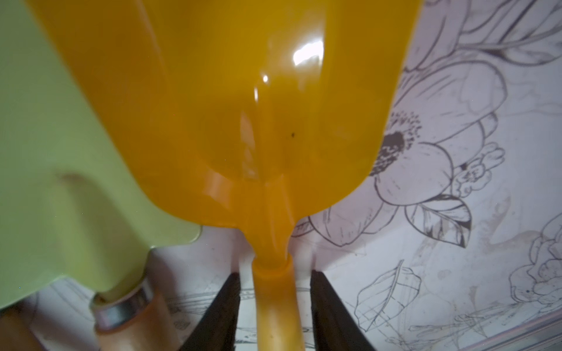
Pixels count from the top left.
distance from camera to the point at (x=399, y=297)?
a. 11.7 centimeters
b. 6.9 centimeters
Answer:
a
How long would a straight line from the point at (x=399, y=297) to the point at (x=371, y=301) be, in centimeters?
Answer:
1.8 centimeters
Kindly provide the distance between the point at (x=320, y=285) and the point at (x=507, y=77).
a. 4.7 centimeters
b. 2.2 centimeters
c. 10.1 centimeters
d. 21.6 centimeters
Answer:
c
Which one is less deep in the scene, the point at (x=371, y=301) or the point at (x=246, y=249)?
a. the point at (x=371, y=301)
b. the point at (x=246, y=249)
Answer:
b
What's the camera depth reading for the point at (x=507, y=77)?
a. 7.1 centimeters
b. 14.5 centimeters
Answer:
a
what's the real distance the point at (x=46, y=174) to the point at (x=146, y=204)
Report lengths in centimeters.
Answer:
2.8 centimeters
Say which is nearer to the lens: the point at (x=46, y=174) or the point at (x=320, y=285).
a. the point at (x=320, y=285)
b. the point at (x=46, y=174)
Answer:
b
